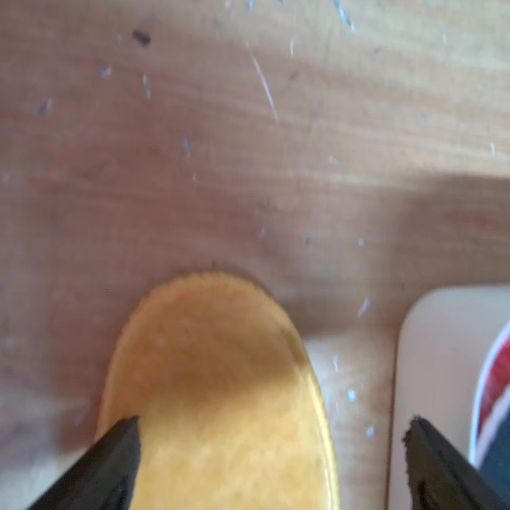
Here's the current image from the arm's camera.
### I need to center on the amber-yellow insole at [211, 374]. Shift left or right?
Hmm, left.

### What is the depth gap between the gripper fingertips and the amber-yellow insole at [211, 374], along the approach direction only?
Roughly 10 mm.

